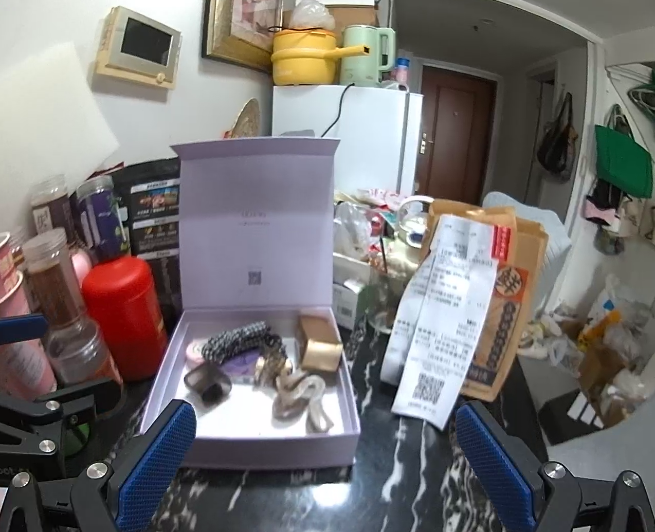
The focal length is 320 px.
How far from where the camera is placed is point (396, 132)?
97.5 cm

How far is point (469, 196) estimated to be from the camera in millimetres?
3661

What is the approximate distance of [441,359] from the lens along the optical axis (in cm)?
34.2

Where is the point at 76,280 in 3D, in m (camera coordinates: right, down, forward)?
(-0.291, 0.006, 0.284)

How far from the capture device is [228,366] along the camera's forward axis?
0.385 meters

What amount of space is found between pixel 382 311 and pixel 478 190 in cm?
371.2

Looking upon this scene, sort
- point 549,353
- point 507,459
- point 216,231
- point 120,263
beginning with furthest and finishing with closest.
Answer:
point 549,353
point 216,231
point 120,263
point 507,459

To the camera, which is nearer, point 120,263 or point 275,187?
point 120,263

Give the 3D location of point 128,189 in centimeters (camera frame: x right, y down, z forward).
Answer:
(-29.2, -12.4, 39.5)

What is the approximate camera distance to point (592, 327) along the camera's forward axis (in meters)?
1.433

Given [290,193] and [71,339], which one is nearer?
[71,339]

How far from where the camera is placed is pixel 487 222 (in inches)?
12.53

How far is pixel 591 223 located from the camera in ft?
4.609

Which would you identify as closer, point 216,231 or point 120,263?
point 120,263

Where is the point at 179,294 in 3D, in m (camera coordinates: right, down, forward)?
(-0.224, 0.038, 0.441)

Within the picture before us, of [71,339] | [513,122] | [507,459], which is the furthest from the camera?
[513,122]

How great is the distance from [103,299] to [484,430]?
387 mm

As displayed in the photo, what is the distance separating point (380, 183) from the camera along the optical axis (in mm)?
1049

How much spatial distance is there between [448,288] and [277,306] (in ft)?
0.773

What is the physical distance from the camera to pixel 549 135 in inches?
65.16

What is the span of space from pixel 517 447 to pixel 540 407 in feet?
4.935

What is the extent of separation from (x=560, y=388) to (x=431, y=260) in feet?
5.014

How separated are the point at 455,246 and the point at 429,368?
0.148m
